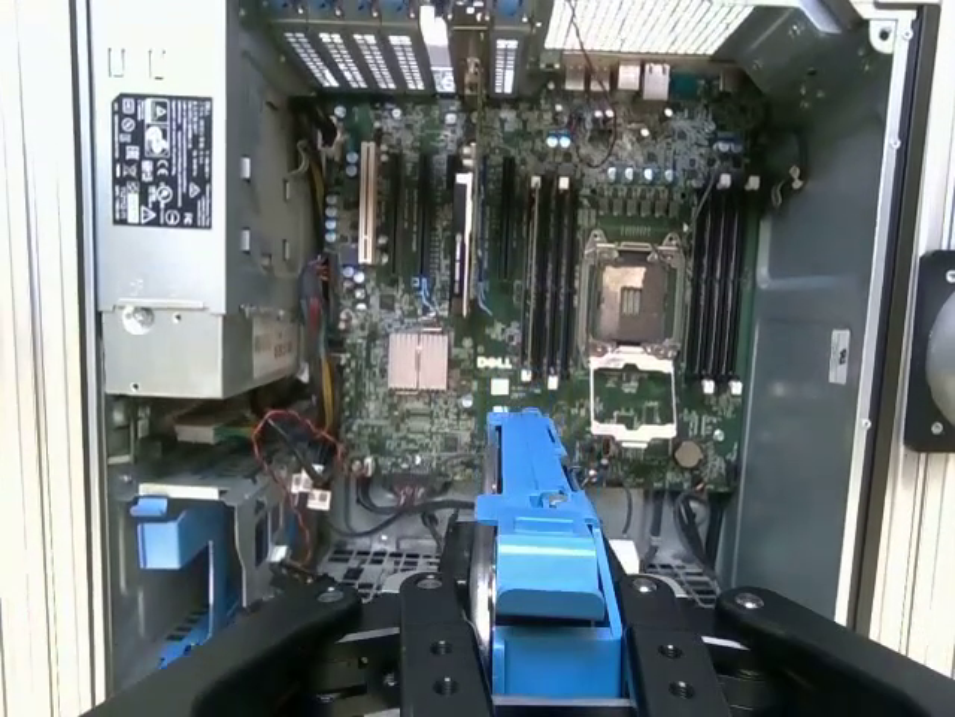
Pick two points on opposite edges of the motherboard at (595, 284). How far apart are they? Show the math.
True size ≈ 31.4 cm
Edges: (337, 281), (751, 286)
Size in the image = √((751 - 337)² + (286 - 281)²) = 414 px
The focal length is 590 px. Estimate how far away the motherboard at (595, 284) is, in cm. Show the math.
Depth = focal length × true size / size in the image = 590 × 31.4 / 414 = 44.7 cm
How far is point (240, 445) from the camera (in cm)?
39.3
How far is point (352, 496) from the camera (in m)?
0.48
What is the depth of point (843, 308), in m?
0.34
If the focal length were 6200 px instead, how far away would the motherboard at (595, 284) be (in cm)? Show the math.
Depth = focal length × true size / size in the image = 6200 × 31.4 / 414 = 470.2 cm
